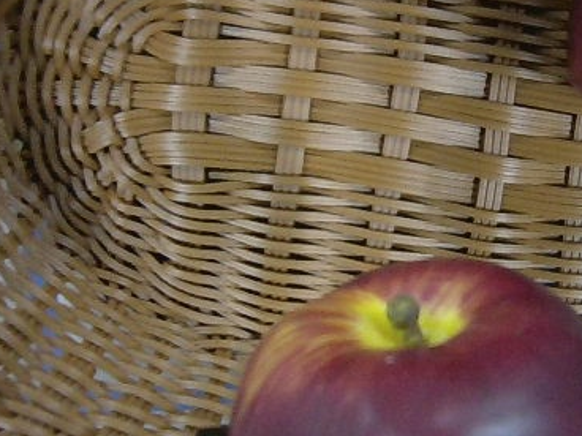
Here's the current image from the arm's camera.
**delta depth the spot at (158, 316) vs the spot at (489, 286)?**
About 11.0 centimeters.

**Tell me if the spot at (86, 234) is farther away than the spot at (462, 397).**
Yep.

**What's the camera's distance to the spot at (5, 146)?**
About 24.7 centimeters.

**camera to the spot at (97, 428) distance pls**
About 22.8 centimeters.

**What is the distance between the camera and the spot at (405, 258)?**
About 24.9 centimeters.

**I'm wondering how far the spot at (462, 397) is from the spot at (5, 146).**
About 18.1 centimeters.

